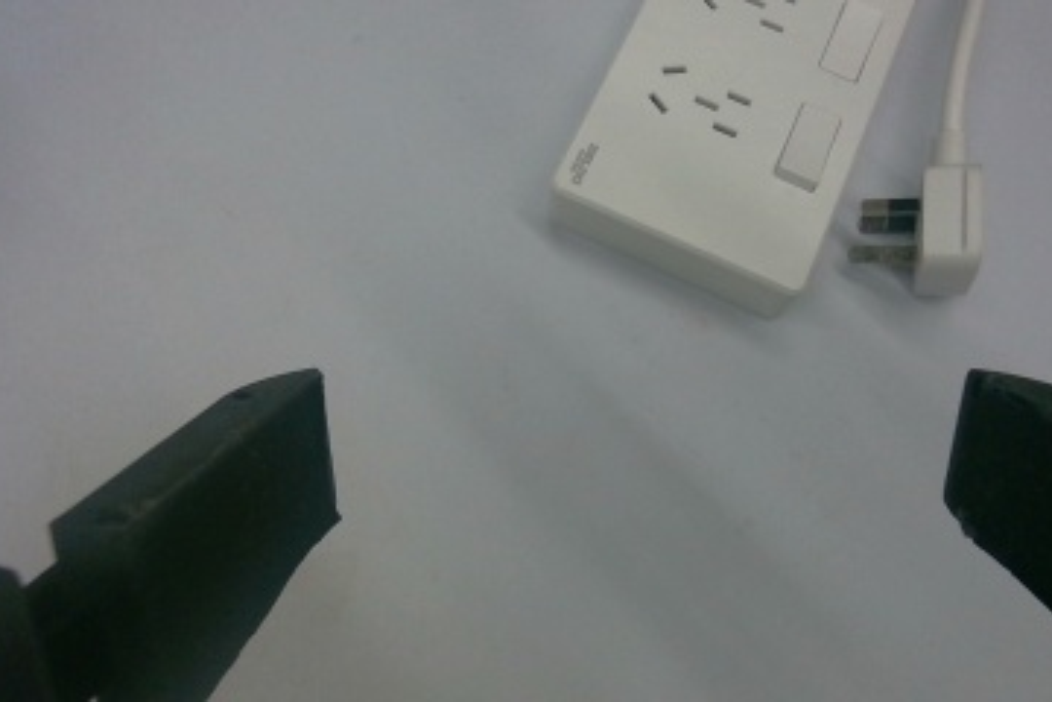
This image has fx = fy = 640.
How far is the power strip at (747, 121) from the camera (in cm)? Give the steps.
True size ≈ 8.2 cm
Edges: (612, 68), (851, 163)
Size in the image = √((851 − 612)² + (163 − 68)²) = 257 px
Depth = focal length × true size ÷ size in the image = 640 × 8.2 ÷ 257 = 20.4 cm
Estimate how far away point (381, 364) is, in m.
0.208
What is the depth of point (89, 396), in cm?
20.3
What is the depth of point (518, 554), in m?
0.195
